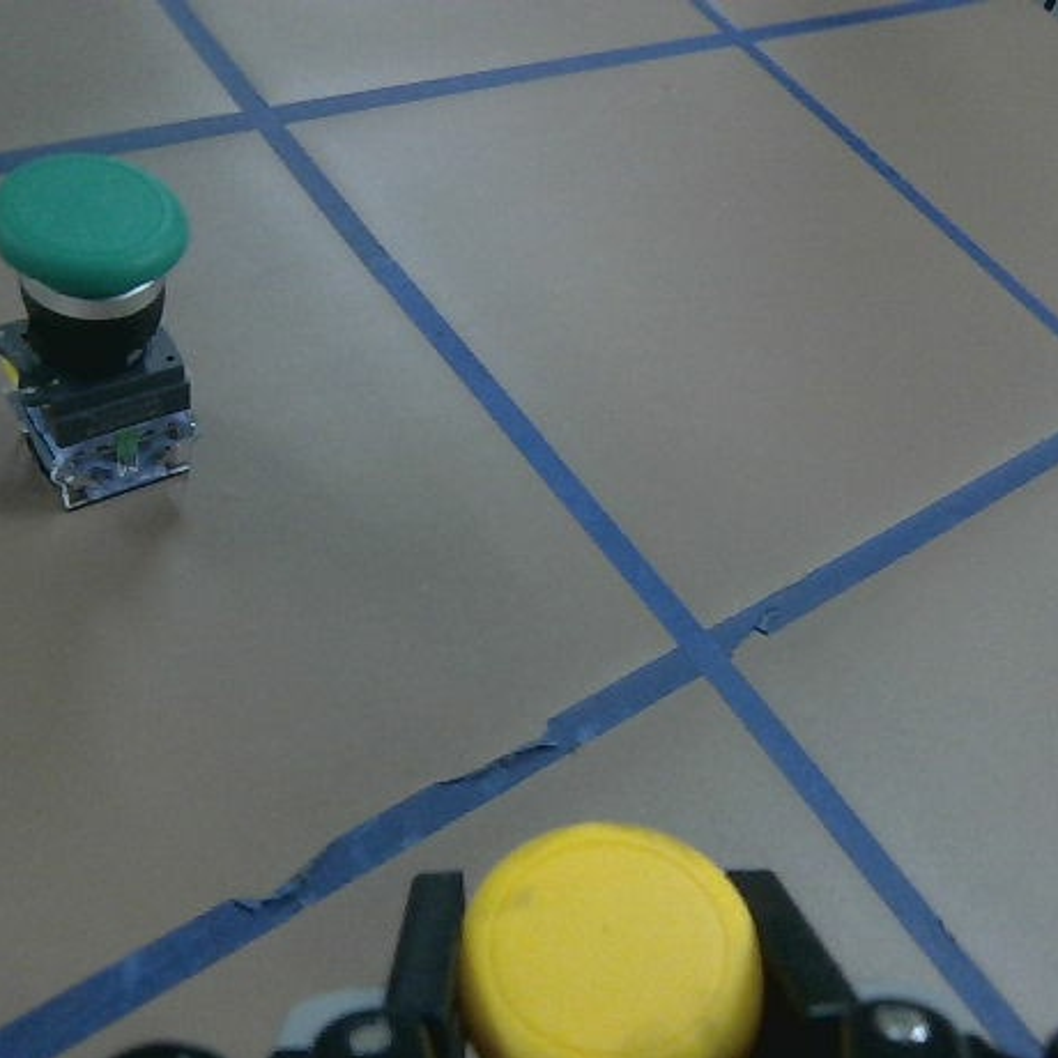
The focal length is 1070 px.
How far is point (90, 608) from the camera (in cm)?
25.1
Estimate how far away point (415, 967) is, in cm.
12.9
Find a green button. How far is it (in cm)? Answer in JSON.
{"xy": [83, 224], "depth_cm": 21.2}
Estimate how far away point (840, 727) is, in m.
0.285
